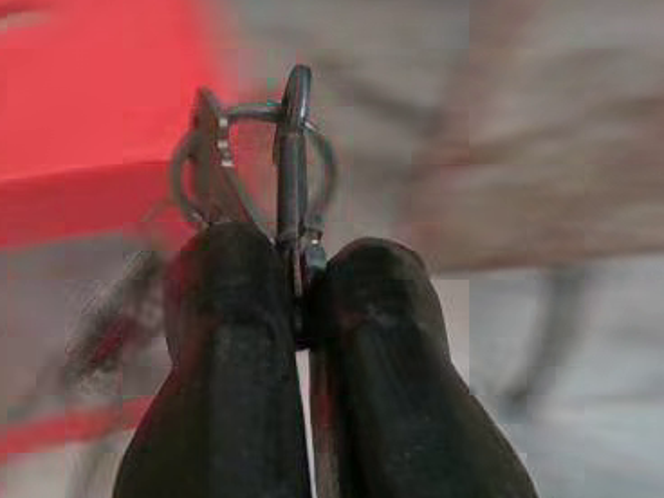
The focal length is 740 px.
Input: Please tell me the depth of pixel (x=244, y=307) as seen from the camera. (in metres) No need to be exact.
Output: 0.08 metres
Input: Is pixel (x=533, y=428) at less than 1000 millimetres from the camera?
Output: yes
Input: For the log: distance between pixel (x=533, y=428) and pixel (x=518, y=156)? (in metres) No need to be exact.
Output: 0.41 metres
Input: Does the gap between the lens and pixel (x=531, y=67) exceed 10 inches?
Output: yes
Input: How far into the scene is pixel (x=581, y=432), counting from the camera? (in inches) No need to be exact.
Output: 33 inches
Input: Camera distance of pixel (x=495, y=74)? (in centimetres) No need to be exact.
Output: 45 centimetres
